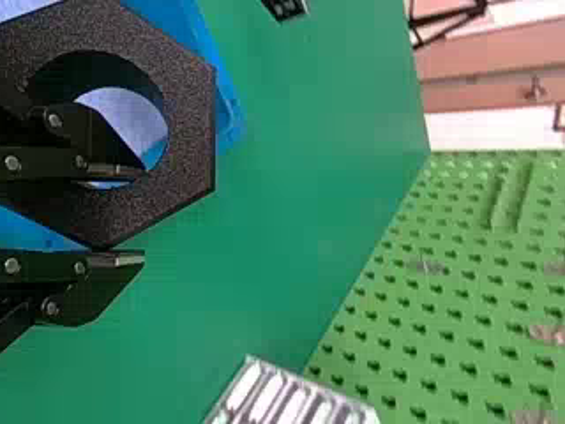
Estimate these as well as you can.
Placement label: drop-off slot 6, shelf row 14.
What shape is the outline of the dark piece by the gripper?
Hexagonal

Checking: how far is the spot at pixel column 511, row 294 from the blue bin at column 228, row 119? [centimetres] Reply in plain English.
Straight-line distance, the spot at pixel column 511, row 294 to the blue bin at column 228, row 119: 60.1cm.

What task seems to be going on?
Picking up or placing a part

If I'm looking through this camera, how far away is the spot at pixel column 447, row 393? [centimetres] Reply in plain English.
The spot at pixel column 447, row 393 appears at a camera distance of 58.4cm.

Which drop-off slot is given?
The drop-off slot is 6.

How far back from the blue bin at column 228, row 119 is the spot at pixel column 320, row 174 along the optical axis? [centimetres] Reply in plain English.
Measured from the camera, the spot at pixel column 320, row 174 sits behind the blue bin at column 228, row 119 by 29.9cm.

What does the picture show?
A black robot gripper is at a dark piece with a round hole, over a green surface with something blue beneath the piece and a lighter green studded panel to the right.

